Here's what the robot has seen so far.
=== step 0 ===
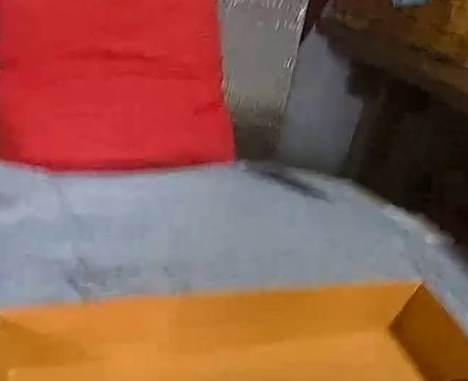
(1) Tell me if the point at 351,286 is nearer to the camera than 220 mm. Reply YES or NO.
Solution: NO
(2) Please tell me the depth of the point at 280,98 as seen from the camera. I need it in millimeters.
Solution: About 989 mm
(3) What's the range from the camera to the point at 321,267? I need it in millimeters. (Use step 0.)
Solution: About 471 mm
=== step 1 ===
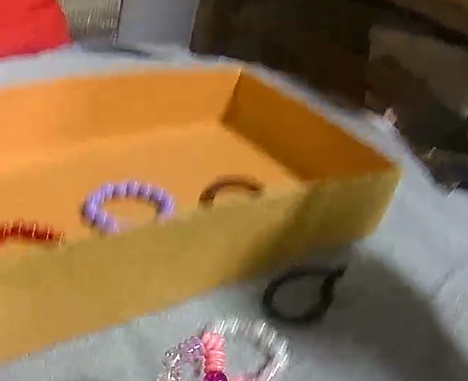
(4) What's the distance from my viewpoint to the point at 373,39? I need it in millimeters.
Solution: About 893 mm
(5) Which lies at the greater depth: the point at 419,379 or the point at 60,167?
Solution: The point at 60,167
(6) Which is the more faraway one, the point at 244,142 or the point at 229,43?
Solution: The point at 229,43
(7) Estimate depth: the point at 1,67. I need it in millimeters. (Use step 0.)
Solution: About 670 mm
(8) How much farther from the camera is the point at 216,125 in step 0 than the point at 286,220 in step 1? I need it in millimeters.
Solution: 511 mm
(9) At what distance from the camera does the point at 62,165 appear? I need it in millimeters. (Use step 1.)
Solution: About 326 mm
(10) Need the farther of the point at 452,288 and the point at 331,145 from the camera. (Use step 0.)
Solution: The point at 331,145
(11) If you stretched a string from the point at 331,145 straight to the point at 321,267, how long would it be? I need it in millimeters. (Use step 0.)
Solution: About 714 mm
